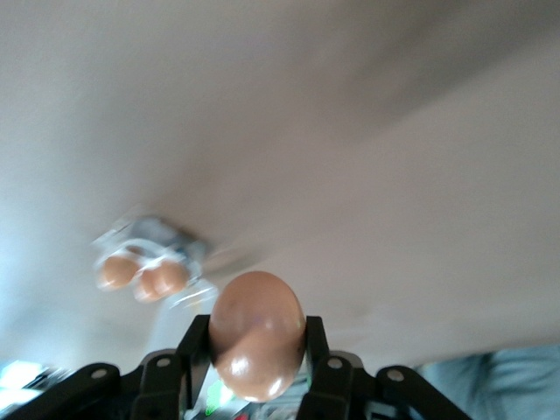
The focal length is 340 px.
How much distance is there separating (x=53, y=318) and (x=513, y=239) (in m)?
0.837

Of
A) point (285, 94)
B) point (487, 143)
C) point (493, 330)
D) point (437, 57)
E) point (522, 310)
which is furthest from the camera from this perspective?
point (493, 330)

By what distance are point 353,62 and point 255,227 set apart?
215 millimetres

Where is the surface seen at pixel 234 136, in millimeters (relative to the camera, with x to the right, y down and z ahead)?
(-39, -62, 278)

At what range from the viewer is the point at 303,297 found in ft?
1.735

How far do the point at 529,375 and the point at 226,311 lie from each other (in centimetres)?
75.6

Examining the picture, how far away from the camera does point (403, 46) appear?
21.0cm

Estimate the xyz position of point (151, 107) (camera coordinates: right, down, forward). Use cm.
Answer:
(-10.1, -8.0, 26.0)

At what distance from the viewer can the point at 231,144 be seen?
0.939 ft

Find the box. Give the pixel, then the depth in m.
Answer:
[149, 262], 0.410 m

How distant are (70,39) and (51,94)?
0.056 meters

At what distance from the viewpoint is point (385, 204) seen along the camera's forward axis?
0.335 m

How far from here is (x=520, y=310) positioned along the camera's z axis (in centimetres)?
51.0

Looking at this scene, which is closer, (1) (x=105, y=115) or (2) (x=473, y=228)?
(1) (x=105, y=115)

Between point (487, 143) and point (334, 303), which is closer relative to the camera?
point (487, 143)

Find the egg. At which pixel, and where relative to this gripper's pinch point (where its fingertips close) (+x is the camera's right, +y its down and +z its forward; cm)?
[256,335], offset (0.1, -1.0, -2.8)

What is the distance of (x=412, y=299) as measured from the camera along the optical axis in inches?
19.95

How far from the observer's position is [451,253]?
1.299ft

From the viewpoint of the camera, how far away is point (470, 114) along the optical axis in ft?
0.806
